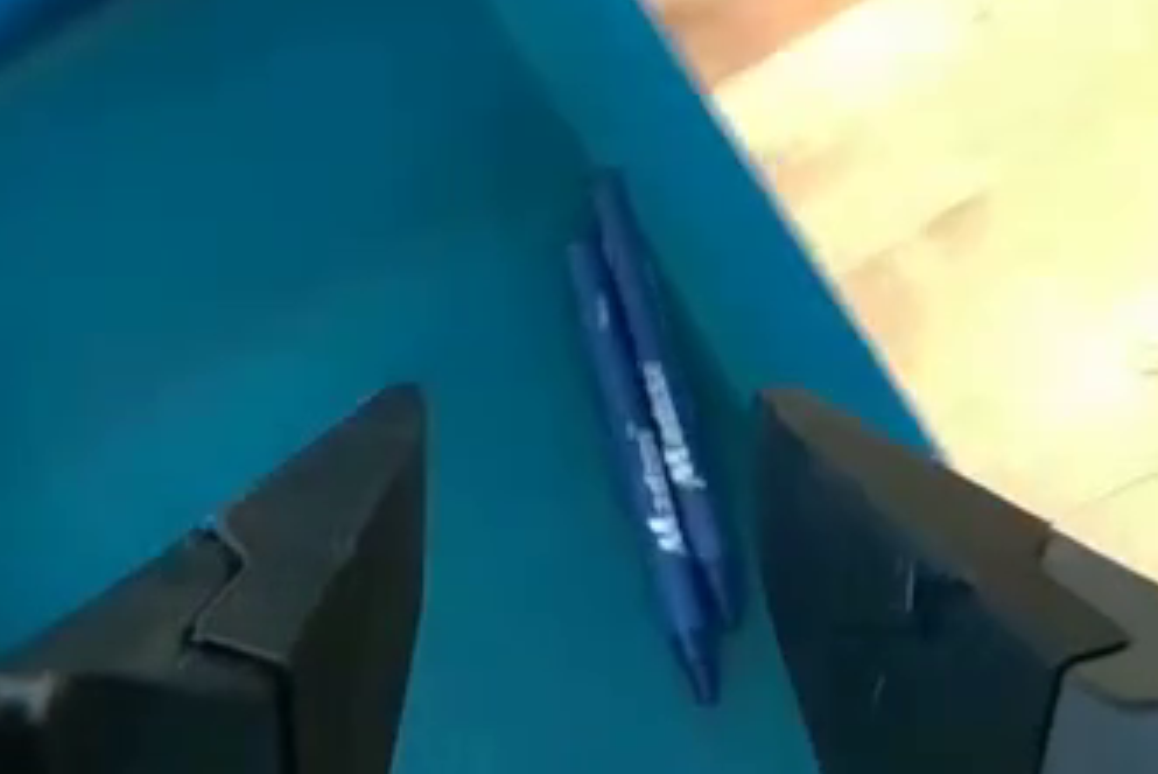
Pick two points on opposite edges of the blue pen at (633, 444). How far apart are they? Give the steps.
True size ≈ 8.8 cm
Edge pixels: (573, 243), (710, 699)
Size in pixels = √((710 − 573)² + (699 − 243)²) = 476 px
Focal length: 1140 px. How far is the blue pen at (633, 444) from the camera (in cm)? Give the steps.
Distance = focal length × true size / size in pixels = 1140 × 8.8 / 476 = 21.1 cm
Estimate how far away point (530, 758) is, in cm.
20.8
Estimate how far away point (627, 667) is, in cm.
21.0
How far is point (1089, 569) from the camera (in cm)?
6.9
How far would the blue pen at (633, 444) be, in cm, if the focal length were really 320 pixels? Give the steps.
Distance = focal length × true size / size in pixels = 320 × 8.8 / 476 = 5.9 cm
